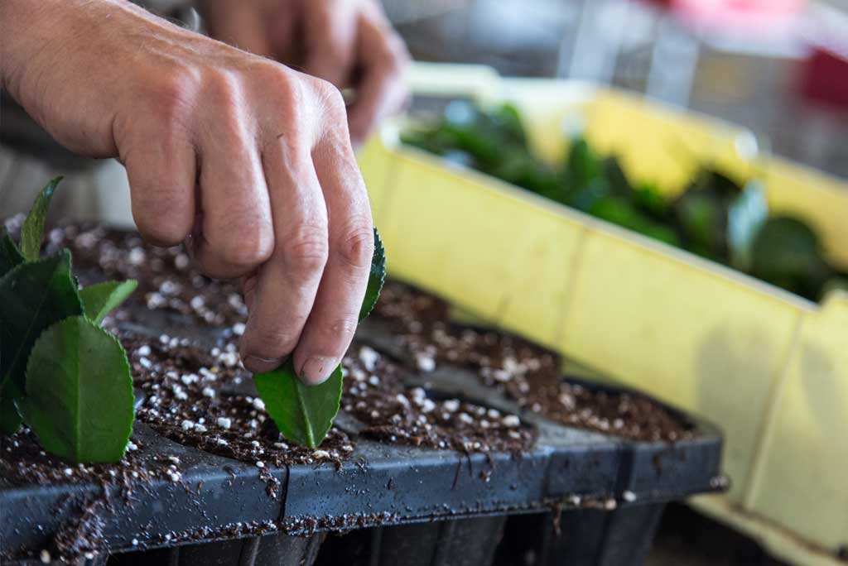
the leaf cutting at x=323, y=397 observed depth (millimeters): 489
